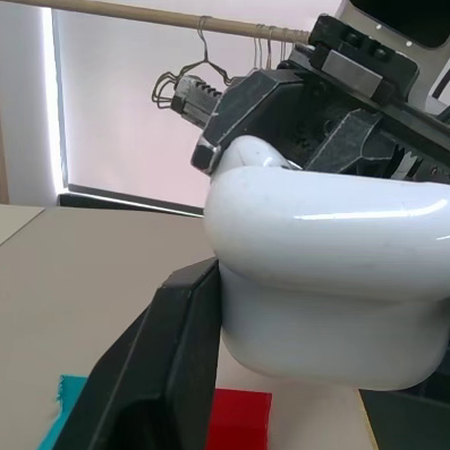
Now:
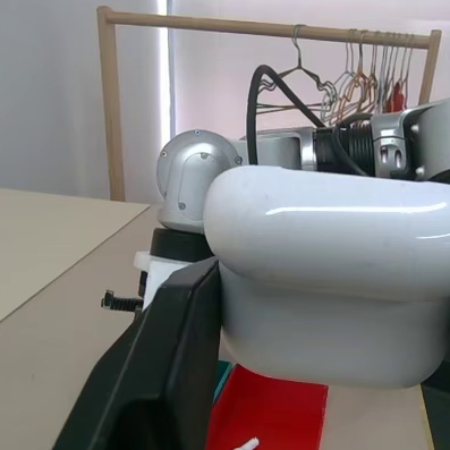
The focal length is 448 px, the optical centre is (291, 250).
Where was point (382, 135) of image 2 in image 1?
moved
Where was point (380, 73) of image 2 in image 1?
hidden
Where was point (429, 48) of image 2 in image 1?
hidden
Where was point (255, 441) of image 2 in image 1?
out of view
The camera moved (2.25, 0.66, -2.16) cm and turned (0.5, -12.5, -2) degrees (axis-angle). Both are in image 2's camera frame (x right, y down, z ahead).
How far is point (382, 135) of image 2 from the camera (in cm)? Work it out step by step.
Same point in image 1: it moved, so can't triangulate
Depth ≈ 29.2 cm
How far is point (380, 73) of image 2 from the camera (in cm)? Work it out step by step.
Same point in image 1: hidden, so can't triangulate
Depth ≈ 114.6 cm
